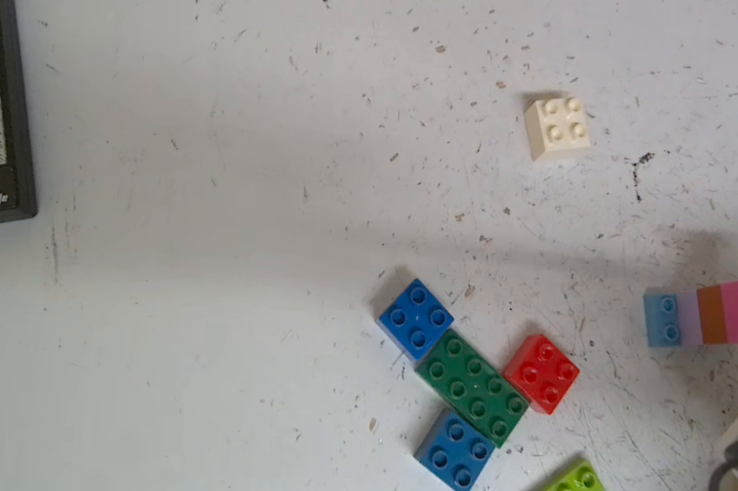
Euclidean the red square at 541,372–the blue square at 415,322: 3.1 inches
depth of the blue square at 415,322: 11.5 inches
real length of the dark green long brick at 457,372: 2.5 inches
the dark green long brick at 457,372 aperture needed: 1.3 inches
